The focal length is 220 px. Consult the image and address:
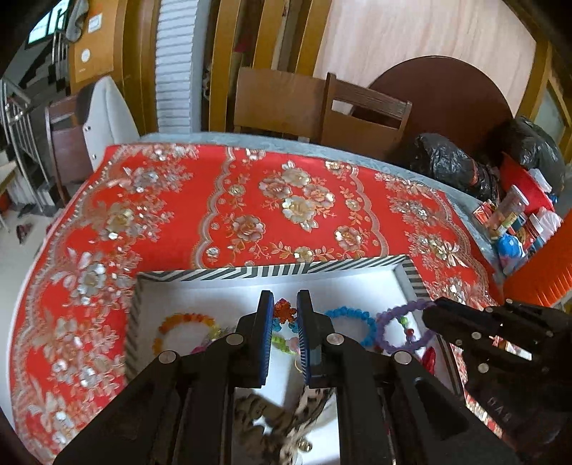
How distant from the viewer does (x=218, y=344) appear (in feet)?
0.245

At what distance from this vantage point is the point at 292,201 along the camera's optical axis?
34.6cm

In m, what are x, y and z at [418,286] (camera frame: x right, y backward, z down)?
(0.171, -0.245, 0.060)

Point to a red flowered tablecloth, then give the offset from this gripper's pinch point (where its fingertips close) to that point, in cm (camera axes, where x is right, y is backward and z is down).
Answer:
(286, 200), offset (0.0, -21.4, -9.7)

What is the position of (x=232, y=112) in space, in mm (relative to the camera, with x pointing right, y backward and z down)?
(-241, -850, -577)

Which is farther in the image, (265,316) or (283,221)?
(283,221)

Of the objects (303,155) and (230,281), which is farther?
(303,155)

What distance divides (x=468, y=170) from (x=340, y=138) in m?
0.565

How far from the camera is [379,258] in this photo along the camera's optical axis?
0.830ft

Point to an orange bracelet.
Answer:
(186,326)

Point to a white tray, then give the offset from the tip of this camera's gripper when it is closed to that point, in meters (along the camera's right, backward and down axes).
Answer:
[358,277], offset (0.090, -0.134, 0.012)

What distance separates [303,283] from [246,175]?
0.226 m

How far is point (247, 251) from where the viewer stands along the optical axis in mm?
269

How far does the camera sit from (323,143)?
2.596 ft

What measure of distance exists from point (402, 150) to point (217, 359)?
3.170ft

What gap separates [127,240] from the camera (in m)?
0.241

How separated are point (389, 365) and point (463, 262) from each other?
0.425 m

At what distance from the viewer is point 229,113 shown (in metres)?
0.854

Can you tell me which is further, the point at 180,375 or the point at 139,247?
the point at 139,247

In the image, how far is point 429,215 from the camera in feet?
1.357
